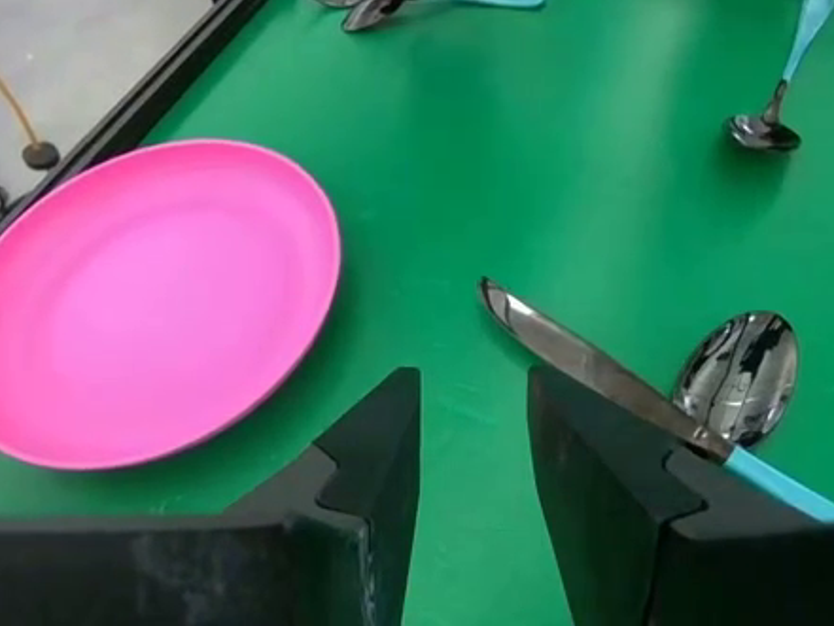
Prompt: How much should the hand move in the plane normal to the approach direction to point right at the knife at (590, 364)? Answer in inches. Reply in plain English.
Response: To line the gripper up with the knife at (590, 364) in its own frame, it should move 2.4 inches right and 2.5 inches down.

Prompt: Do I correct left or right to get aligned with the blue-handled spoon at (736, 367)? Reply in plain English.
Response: With the gripper as reference, the blue-handled spoon at (736, 367) sits to the right.

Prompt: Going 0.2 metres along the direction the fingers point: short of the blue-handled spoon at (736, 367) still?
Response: Nope

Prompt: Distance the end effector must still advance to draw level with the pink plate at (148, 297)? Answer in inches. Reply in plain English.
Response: The approach-axis offset between the TCP and the pink plate at (148, 297) is 8.0 inches.

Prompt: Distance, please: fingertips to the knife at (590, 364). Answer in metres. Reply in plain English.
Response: The distance from the fingertips to the knife at (590, 364) is 0.169 metres.

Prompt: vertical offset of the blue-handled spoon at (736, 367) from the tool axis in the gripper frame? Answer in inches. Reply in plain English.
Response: The up/down offset of the blue-handled spoon at (736, 367) from the tool axis, in the end effector's frame, is 2.2 inches down.

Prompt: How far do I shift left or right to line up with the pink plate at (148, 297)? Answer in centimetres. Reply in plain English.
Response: To line the gripper up with the pink plate at (148, 297), it needs to move 15.6 centimetres left.

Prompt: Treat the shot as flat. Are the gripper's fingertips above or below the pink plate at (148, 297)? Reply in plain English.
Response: In the shot, the gripper's fingertips are below the pink plate at (148, 297).

